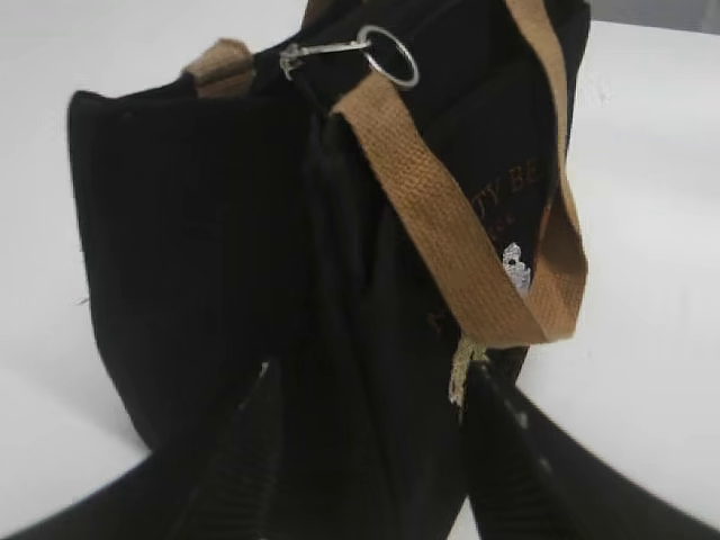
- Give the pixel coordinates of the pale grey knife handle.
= not in frame
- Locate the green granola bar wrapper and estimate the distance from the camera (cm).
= green granola bar wrapper not visible
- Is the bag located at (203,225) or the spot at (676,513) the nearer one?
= spot at (676,513)
